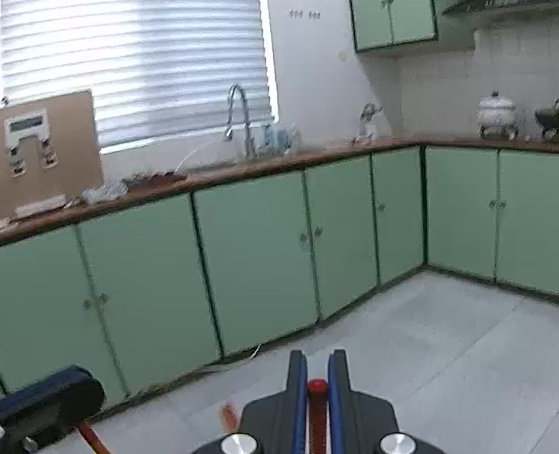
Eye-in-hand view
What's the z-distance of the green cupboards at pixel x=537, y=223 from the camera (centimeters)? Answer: Close to 176 cm.
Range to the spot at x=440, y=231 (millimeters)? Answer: Roughly 2269 mm from the viewpoint.
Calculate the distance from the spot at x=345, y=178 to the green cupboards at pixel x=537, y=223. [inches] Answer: roughly 38 in
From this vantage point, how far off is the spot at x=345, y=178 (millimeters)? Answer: That's 1905 mm.
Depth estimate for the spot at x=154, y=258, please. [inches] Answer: 57 in, roughly.
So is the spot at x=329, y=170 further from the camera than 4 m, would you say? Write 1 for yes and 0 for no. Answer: 0
